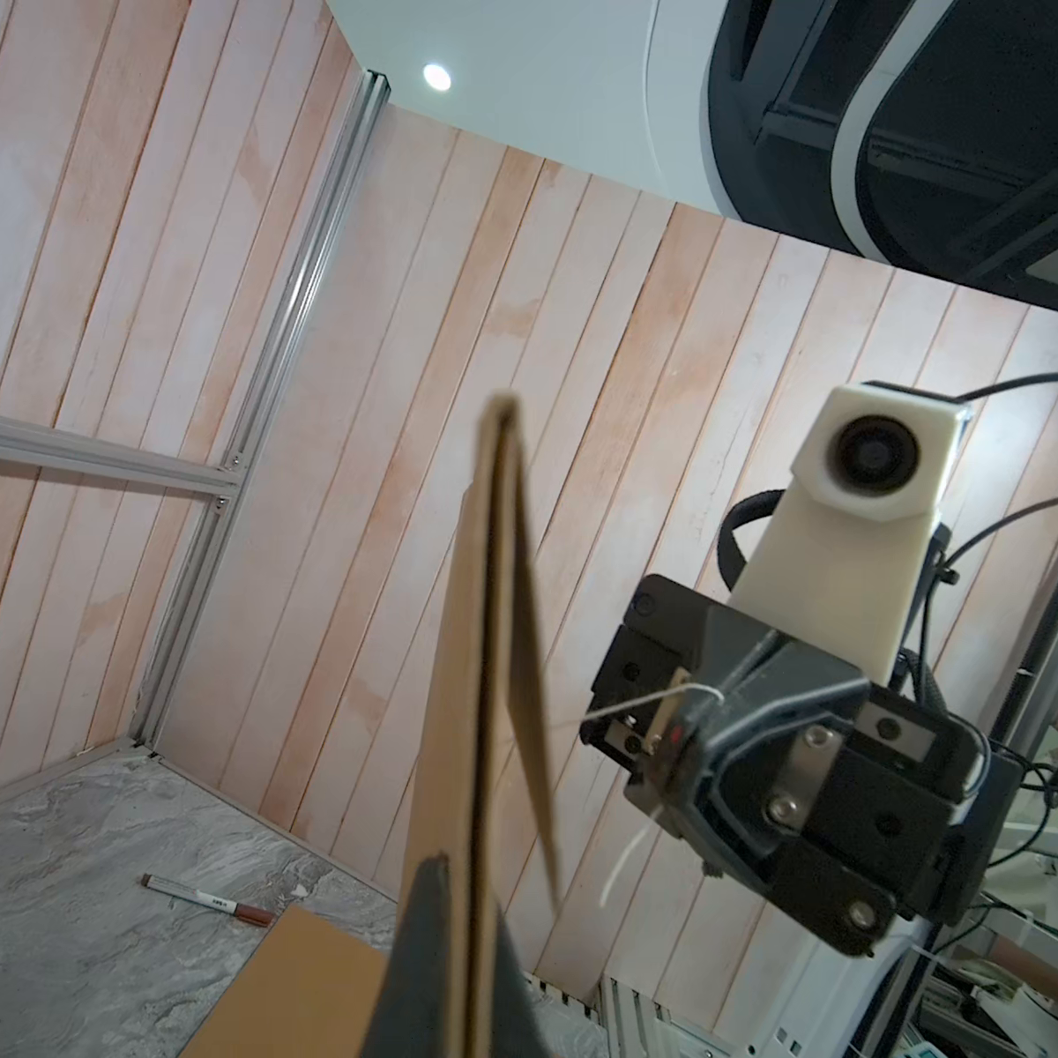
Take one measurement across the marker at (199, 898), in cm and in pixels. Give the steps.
True size ~ 13.9 cm
Edges: (141, 880), (271, 921)
Size in pixels = sqrt((271 - 141)**2 + (921 - 880)**2) = 136 px
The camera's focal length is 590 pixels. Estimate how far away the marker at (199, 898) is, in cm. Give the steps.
Distance from the camera = focal length * true size / size in pixels = 590 * 13.9 / 136 = 60.3 cm
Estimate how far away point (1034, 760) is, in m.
0.67
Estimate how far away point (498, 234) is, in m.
0.82
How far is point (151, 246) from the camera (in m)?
0.62
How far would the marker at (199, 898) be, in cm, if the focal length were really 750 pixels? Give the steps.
Distance from the camera = focal length * true size / size in pixels = 750 * 13.9 / 136 = 76.7 cm
